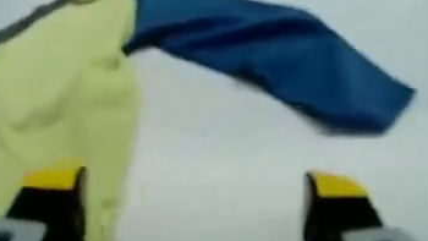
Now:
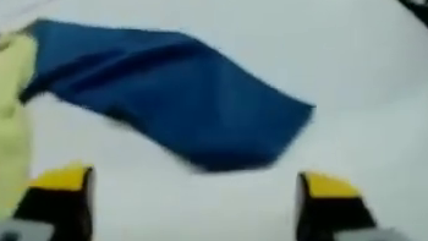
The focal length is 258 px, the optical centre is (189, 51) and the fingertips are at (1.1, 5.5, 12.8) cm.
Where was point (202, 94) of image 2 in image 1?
[324, 66]
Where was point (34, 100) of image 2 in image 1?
[140, 55]
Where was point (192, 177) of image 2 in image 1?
[319, 139]
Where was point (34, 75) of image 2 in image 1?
[136, 31]
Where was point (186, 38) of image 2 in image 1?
[302, 13]
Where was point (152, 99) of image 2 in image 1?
[280, 65]
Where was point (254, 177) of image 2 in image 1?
[369, 145]
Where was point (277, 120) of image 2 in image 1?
[385, 97]
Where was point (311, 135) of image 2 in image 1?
[411, 116]
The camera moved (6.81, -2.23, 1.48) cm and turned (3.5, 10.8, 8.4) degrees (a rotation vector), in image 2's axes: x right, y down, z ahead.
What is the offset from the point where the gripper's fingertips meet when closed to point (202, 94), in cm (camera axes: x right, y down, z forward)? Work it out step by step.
In image 1: (324, 66)
Lens distortion: too large to triangulate
Depth by eye ≈ 20.4 cm
Right of the camera = (x - centre x) · depth / focal length = (202 - 189) · 20.4 / 258 = 1.0 cm
Down from the camera = (y - centre y) · depth / focal length = (94 - 51) · 20.4 / 258 = 3.4 cm
From the fingertips = (right, down, depth) - fingertips = (1.0, 3.4, 20.4) - (1.1, 5.5, 12.8) = (-0.1, -2.1, 7.6) cm
Is that point where the fingertips would close? no
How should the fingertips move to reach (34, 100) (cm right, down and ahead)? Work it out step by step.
In image 1: (140, 55)
Lens distortion: too large to triangulate
Depth by eye ≈ 24.4 cm
Right of the camera ≈ -17.1 cm
Down from the camera ≈ 5.5 cm
From the fingertips = (right, down, depth) - fingertips = (-17.1, 5.5, 24.4) - (1.1, 5.5, 12.8) = (-18.2, 0.0, 11.6) cm
Is that point where the fingertips would close? no
